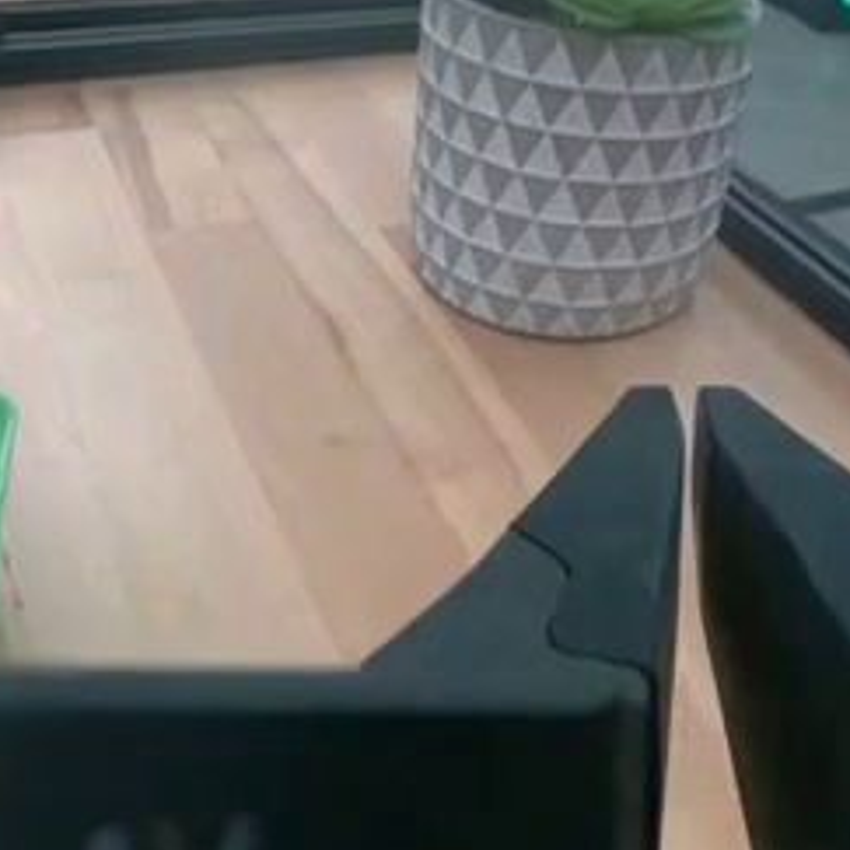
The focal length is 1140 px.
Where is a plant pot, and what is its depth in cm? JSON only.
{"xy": [571, 120], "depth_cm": 40.2}
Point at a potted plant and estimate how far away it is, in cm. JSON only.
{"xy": [589, 1], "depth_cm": 38.4}
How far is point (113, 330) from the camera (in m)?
0.419
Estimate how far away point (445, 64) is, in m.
0.420
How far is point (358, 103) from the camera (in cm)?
61.7
